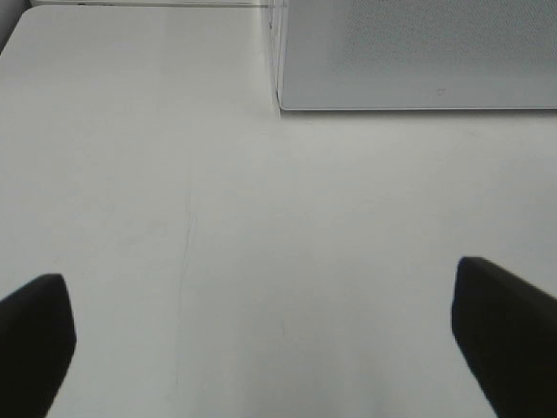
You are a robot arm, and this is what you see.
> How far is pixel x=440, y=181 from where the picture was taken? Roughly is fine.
48 cm
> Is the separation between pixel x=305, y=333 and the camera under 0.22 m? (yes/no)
No
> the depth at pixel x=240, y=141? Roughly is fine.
50 cm
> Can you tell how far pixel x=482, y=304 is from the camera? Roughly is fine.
11 cm
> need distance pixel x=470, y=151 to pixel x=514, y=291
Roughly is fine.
44 cm
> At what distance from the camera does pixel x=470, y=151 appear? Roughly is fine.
51 cm
